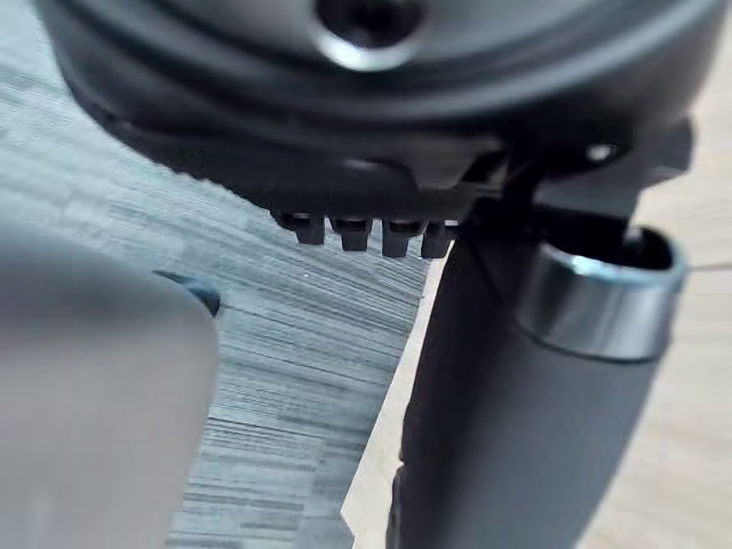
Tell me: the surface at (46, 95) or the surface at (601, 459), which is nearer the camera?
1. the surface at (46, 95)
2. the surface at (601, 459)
2
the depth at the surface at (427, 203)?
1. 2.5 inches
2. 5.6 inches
1
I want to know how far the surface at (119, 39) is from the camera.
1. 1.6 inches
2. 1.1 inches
1
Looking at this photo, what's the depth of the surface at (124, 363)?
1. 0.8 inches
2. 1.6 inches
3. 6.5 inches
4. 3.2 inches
3
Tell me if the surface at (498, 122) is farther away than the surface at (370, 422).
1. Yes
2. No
2
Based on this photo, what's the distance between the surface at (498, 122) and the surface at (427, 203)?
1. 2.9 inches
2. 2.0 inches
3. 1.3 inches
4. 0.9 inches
4
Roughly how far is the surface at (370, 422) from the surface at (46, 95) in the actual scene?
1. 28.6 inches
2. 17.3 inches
1
